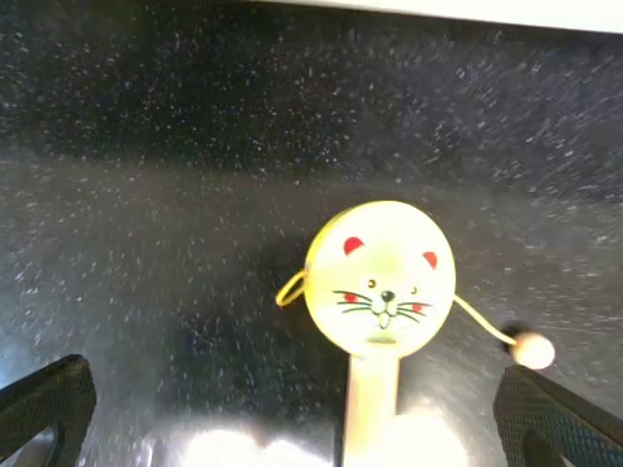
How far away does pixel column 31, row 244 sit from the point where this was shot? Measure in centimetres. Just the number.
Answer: 14.6
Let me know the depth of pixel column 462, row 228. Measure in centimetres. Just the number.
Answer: 15.4
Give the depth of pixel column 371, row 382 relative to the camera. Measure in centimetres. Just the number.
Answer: 12.4
